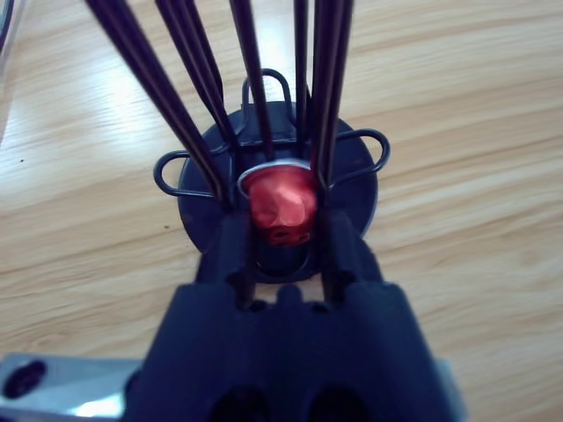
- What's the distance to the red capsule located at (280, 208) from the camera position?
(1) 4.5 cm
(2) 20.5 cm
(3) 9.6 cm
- 3
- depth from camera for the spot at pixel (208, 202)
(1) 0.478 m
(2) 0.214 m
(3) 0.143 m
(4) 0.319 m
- 3
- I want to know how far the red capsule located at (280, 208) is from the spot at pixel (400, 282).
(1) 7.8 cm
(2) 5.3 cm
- 1
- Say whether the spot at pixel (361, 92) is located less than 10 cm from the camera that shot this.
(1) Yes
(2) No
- 2
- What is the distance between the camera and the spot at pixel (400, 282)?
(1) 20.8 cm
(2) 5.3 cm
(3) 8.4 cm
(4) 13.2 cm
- 4
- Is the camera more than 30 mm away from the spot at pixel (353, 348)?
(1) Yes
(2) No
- 1
